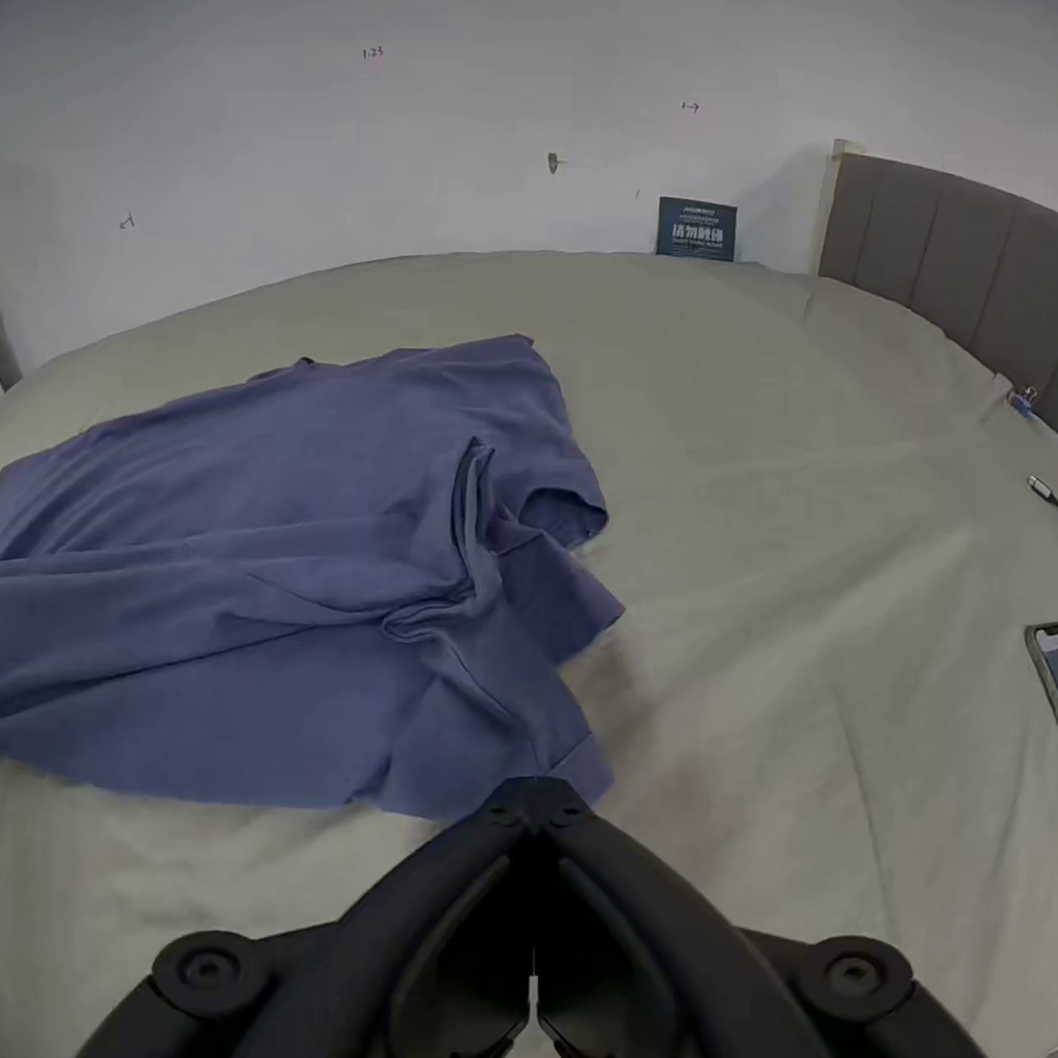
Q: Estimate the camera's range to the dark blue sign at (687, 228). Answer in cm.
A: 77.7cm
